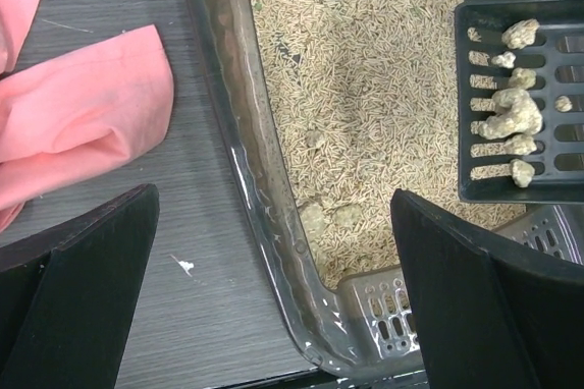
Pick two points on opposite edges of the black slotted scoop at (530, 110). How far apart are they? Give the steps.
Physical span ≈ 9.4 cm
Opposite edges: (530, 0), (530, 203)
Apparent span = 203 − 0 = 203 px
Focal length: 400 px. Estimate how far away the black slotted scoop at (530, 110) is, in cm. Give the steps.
Depth = focal length × physical span / apparent span = 400 × 9.4 / 203 = 18.5 cm
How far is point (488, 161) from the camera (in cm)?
18.8
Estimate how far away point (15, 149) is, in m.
0.267
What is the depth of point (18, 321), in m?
0.069
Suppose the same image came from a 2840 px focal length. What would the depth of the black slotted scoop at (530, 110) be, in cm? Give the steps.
Depth = focal length × physical span / apparent span = 2840 × 9.4 / 203 = 131.5 cm
